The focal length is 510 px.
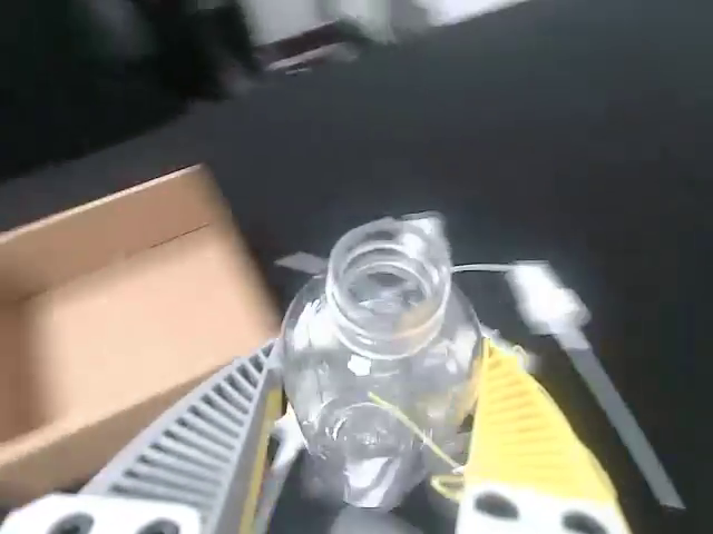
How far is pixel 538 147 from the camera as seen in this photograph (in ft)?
1.308

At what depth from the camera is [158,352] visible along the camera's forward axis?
0.316 metres

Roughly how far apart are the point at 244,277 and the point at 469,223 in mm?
163

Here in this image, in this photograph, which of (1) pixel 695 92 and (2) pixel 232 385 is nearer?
(2) pixel 232 385

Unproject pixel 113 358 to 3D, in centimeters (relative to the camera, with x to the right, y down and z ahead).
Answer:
(-14.4, 6.2, 31.7)

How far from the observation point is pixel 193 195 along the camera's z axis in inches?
13.57

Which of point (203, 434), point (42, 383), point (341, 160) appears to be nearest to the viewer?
point (203, 434)

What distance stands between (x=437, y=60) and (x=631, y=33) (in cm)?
18.1

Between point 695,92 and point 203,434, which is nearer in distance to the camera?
point 203,434

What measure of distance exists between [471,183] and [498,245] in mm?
61

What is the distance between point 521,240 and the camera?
34.7cm

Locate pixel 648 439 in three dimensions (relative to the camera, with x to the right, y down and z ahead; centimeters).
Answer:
(15.5, 9.2, 25.8)

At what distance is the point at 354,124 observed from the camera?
438 mm

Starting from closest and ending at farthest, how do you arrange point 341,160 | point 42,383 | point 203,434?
point 203,434
point 42,383
point 341,160

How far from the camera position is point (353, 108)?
45.1 centimetres

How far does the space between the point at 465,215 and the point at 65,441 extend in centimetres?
27.9

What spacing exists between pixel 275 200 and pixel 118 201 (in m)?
0.113

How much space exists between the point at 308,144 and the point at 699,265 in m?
0.294

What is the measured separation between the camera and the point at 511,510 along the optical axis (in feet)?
0.247

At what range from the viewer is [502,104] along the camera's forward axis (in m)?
0.435

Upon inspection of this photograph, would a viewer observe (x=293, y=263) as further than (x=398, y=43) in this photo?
No

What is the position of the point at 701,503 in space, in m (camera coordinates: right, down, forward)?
(0.169, 0.115, 0.237)

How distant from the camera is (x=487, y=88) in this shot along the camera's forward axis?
0.450m
